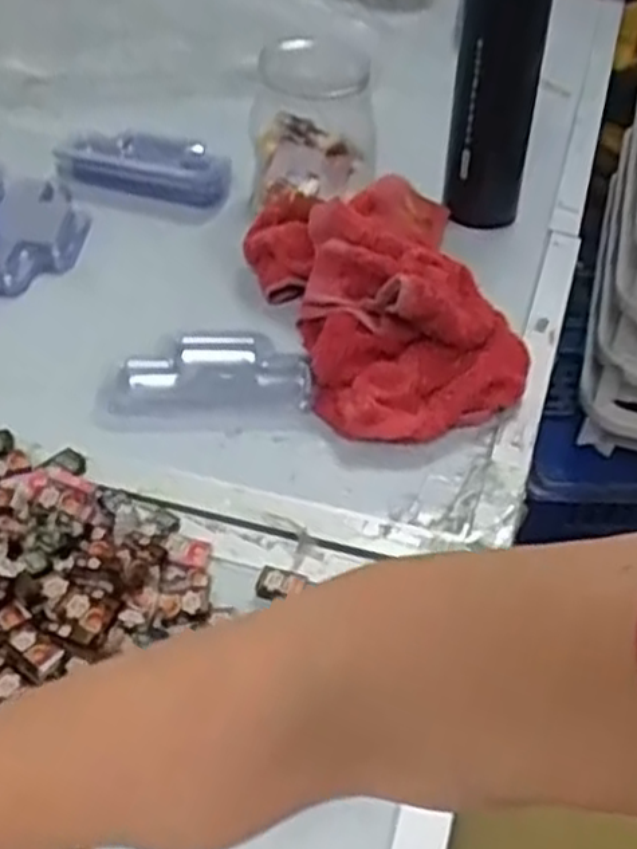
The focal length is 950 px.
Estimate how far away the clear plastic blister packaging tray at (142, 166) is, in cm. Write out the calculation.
Opposite edges: (56, 147), (230, 183)
Real size ≈ 14.3 cm
Apparent size = √((230 − 56)² + (183 − 147)²) = 178 px
Depth = focal length × real size / apparent size = 950 × 14.3 / 178 = 76.3 cm
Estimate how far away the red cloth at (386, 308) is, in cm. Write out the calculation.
Opposite edges: (298, 193), (412, 442)
Real size ≈ 18.9 cm
Apparent size = √((412 − 298)² + (442 − 193)²) = 274 px
Depth = focal length × real size / apparent size = 950 × 18.9 / 274 = 65.5 cm
